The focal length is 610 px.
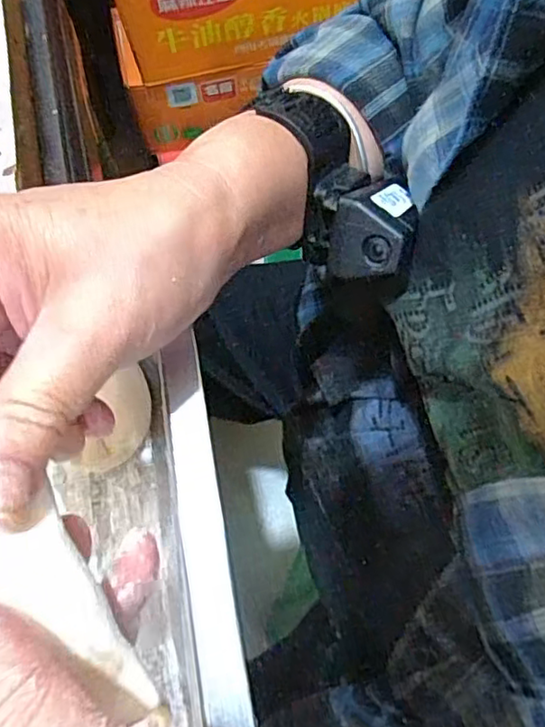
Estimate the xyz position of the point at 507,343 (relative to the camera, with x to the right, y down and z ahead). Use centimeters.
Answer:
(7.6, -0.9, 19.8)

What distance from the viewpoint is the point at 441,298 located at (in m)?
0.232

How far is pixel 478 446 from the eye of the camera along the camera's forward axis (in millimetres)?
225

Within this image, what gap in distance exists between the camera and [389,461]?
12.73 inches

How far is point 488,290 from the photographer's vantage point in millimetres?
216

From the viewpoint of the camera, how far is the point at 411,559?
0.319 m

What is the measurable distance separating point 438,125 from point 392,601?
0.230 meters

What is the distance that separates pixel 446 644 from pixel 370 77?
0.261 m

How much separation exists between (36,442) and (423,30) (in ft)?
0.792

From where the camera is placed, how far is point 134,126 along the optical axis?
3.310 feet

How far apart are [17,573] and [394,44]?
26.3cm

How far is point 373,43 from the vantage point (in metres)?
0.276

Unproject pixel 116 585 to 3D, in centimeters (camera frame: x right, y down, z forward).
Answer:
(-4.2, 5.7, 18.7)

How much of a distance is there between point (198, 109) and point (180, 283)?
92.9cm

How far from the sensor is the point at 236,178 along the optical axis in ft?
0.656

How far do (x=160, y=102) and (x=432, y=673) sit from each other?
0.912 meters

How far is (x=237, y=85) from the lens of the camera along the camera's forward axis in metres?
0.966

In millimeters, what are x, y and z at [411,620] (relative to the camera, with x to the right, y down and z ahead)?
(66, 114, 323)
